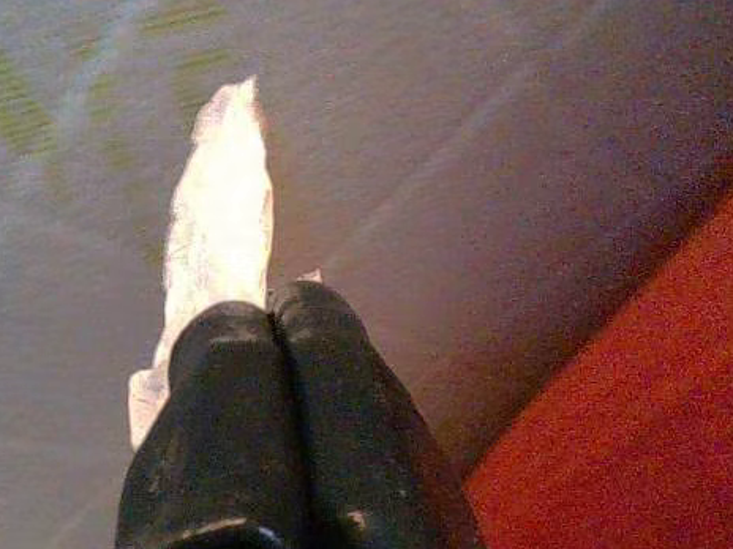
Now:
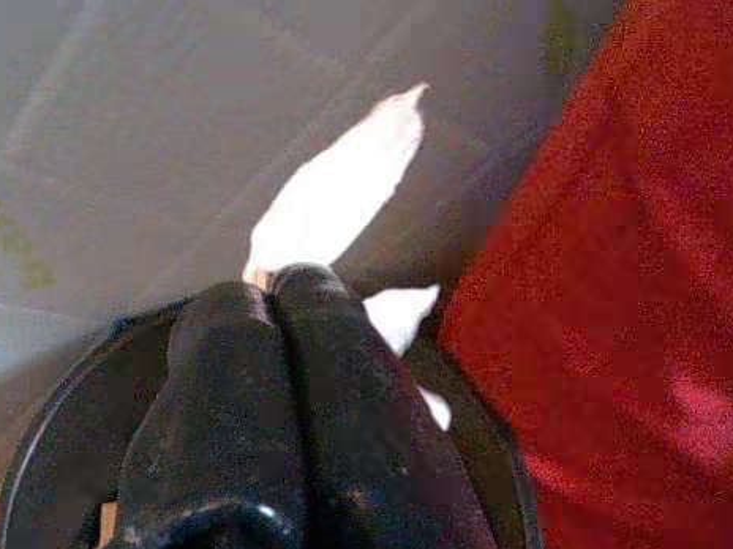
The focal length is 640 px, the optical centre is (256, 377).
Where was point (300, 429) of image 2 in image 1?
on the gripper
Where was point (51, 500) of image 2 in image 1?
out of view
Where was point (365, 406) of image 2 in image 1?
on the gripper
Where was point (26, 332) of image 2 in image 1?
out of view
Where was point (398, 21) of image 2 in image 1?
hidden
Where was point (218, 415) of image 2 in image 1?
on the gripper
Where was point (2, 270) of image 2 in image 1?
out of view
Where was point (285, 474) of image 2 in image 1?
on the gripper
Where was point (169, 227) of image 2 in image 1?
out of view
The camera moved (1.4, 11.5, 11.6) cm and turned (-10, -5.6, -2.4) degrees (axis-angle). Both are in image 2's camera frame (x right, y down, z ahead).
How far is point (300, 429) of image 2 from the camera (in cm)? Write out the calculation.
Same point in image 1: it moves with the camera, so can't triangulate
Depth by eye ≈ 6.2 cm
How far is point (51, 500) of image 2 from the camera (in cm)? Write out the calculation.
Same point in image 1: out of view, so can't triangulate
Depth by eye ≈ 40.3 cm
